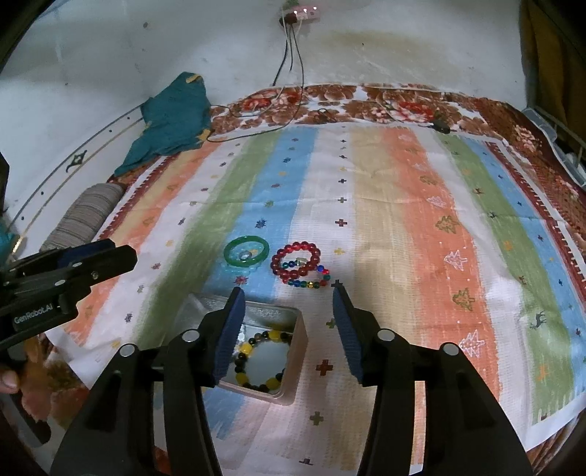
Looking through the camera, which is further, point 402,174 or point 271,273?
point 402,174

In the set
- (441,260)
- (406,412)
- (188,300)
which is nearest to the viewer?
(406,412)

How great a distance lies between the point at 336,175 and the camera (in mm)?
464

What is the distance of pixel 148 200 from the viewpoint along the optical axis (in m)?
0.563

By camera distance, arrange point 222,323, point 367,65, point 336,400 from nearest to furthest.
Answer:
point 222,323 → point 336,400 → point 367,65

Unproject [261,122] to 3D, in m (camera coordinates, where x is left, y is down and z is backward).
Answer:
(0.120, -0.450, -0.785)

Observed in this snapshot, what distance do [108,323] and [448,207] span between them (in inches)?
26.34

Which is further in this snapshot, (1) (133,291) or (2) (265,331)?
(1) (133,291)

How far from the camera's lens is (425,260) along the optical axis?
0.294 meters

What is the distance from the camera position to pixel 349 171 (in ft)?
1.541

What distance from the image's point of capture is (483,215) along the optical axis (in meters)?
0.326

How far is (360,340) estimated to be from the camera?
0.079 metres

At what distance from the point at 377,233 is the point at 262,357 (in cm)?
24.8

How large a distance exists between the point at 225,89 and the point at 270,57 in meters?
0.293

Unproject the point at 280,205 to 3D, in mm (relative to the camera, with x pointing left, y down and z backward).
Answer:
(22, -65, -431)

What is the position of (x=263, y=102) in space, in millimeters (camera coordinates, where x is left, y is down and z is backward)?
(130, -623, -889)

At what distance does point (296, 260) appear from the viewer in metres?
0.333

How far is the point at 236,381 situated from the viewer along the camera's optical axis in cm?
22.2

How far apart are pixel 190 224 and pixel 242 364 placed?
0.313m

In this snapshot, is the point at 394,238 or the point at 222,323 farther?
the point at 394,238

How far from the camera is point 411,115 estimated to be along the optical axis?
65.0 centimetres

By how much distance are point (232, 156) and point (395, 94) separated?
696 mm

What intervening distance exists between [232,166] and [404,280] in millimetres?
506
